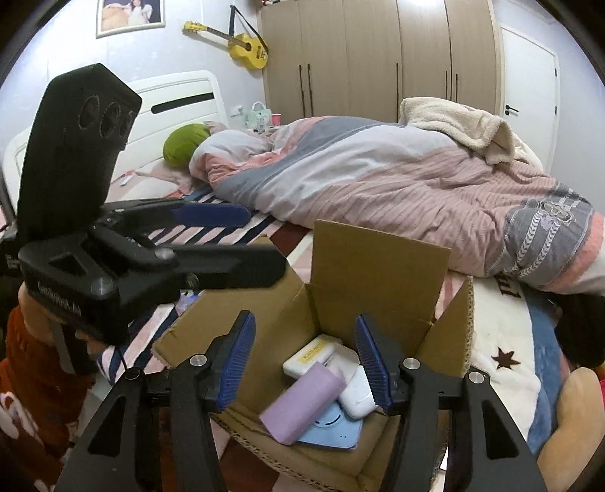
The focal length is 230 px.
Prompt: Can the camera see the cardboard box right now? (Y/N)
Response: Y.

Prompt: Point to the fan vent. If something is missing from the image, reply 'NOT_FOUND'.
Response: NOT_FOUND

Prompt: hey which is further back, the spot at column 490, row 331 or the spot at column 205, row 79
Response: spot at column 205, row 79

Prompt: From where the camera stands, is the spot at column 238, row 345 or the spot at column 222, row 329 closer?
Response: spot at column 238, row 345

